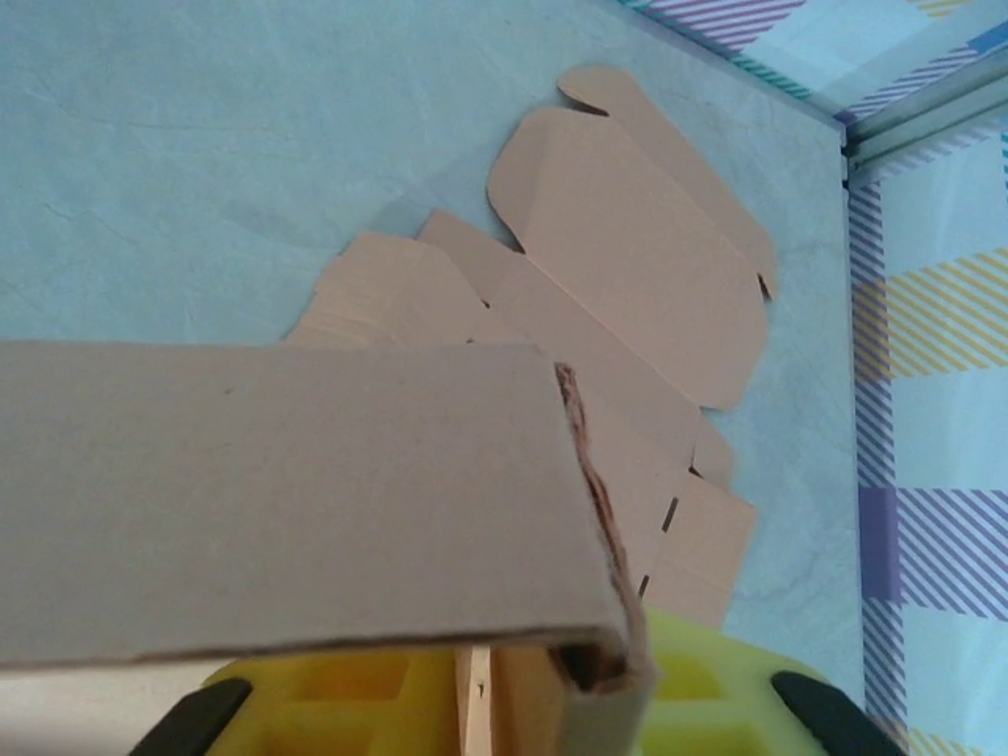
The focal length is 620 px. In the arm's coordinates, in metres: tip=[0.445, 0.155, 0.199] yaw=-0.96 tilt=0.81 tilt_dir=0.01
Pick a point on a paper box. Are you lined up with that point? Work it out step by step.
Paper box: pixel (208, 500)
Spot straight below the gripper: (276, 542)
Gap right in the image ~ -0.045 m
Gap up in the image ~ 0.017 m
Image right, in the arm's axes = (cos(yaw), sin(yaw)) = (cos(-0.96), sin(-0.96)) = (0.574, -0.819)
Image up, in the arm's axes = (-sin(yaw), cos(yaw)) = (0.819, 0.574)
Move = gap right * image right + gap up * image up = -0.045 * (0.574, -0.819) + 0.017 * (0.819, 0.574) = (-0.012, 0.047) m
New position = tip + move = (0.445, 0.155) + (-0.012, 0.047) = (0.433, 0.202) m
Distance to move = sqrt((-0.012)**2 + 0.047**2) = 0.049 m
Lined up (within 0.02 m)? 0.049 >= 0.02, so no
